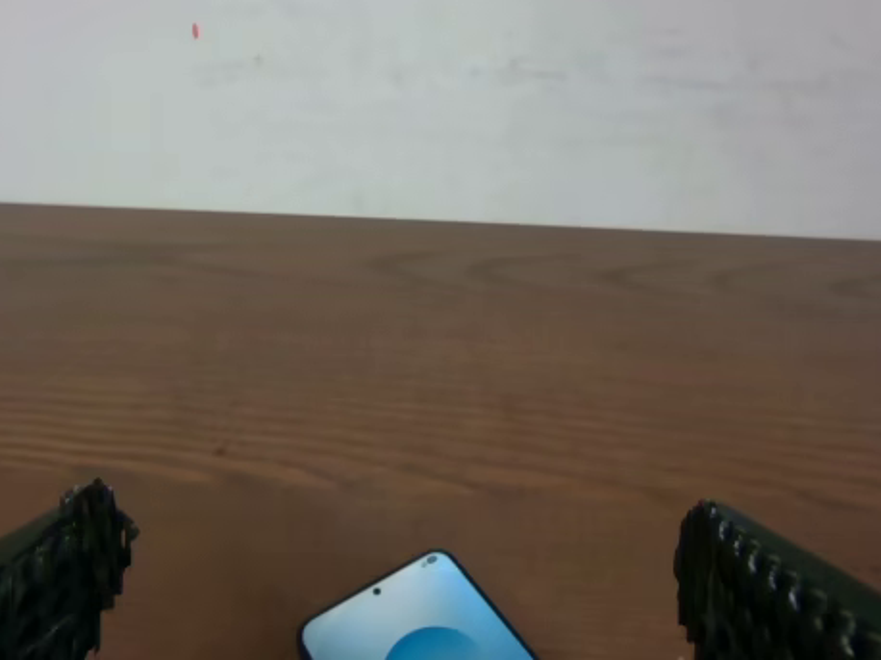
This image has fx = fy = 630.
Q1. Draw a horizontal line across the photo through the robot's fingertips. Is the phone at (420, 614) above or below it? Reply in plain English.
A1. In the photo, the phone at (420, 614) is below the robot's fingertips.

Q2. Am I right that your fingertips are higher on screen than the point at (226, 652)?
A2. Yes.

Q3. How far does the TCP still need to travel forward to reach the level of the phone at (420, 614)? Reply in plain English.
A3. The forward offset of the phone at (420, 614) from the gripper's fingertips along the approach axis is 102 millimeters.

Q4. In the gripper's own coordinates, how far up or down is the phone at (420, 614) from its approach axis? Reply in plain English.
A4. The TCP, moving up or down in the gripper frame to center on the phone at (420, 614), needs to go 148 millimeters down.

